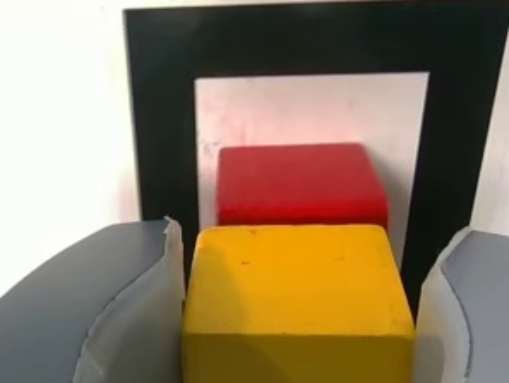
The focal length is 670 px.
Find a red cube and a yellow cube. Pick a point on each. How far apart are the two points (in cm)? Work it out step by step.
Red cube: pixel (271, 184), depth ≈ 16.5 cm
Yellow cube: pixel (297, 327), depth ≈ 11.6 cm
Gap across the image ≈ 3.2 cm
Depth gap = 16.5 − 11.6 = 4.9 cm
Total distance = √(gap across the image² + depth gap²) = √(3.2² + 4.9²) = 5.9 cm
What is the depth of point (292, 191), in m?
0.16
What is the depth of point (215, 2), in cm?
17.0
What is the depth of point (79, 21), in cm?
17.5
